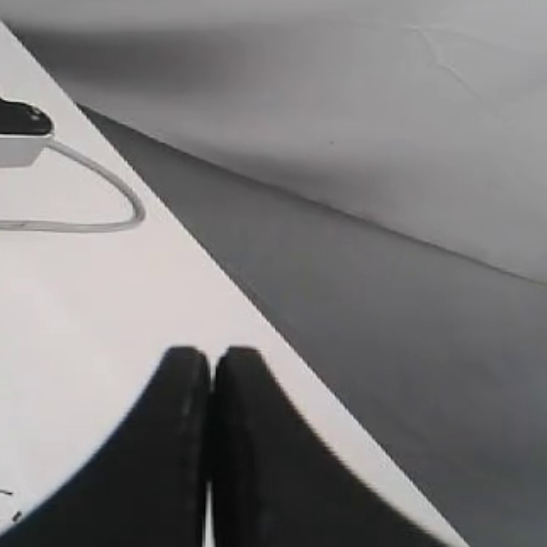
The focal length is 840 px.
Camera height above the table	0.359 m
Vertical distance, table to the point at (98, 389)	0.000 m
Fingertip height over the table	0.284 m
